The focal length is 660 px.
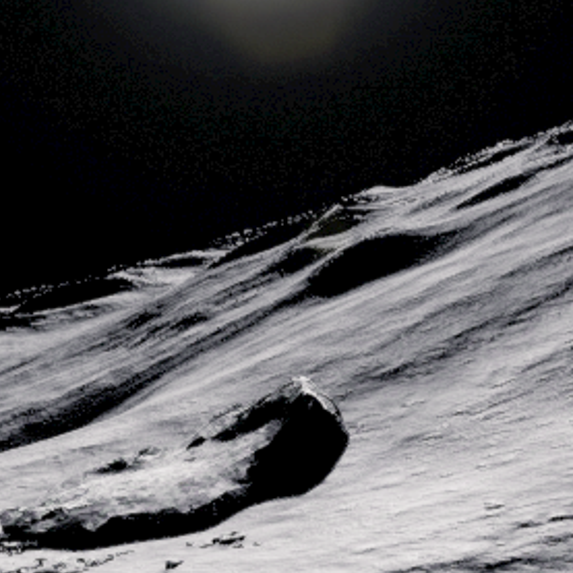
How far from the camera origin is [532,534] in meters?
23.2

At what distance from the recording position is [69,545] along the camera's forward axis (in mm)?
39328

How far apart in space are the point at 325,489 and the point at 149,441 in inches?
1412

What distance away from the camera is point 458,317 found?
77.3 metres

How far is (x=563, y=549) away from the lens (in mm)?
21521

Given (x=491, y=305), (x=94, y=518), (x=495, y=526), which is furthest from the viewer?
(x=491, y=305)

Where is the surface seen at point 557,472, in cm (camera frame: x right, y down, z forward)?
(1239, 859, 2856)

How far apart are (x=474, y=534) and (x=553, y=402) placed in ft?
63.4

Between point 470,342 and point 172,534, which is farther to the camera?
point 470,342

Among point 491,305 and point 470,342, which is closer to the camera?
point 470,342

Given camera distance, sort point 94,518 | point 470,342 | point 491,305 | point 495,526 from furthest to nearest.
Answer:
point 491,305
point 470,342
point 94,518
point 495,526

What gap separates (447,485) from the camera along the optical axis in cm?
3194

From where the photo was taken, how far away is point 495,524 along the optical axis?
82.2 feet

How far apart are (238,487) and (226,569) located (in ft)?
47.5

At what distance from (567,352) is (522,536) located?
99.7ft

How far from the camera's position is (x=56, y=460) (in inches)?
2861

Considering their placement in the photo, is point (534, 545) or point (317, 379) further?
point (317, 379)

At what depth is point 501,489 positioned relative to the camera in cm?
2867

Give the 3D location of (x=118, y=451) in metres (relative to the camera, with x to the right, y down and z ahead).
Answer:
(-17.18, 17.66, 69.67)

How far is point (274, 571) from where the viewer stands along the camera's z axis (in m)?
26.0

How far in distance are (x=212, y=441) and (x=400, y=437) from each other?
1666 cm

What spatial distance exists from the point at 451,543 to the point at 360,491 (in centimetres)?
1198

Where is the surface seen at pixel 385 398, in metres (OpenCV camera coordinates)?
(9.38, 10.66, 60.19)
